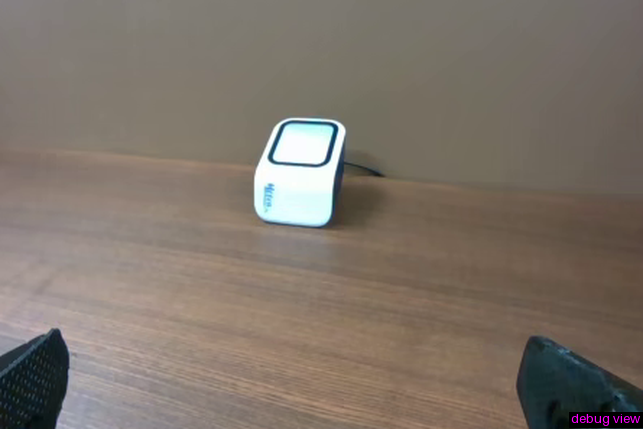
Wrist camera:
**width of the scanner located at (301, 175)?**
96 millimeters

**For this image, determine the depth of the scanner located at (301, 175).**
515 millimeters

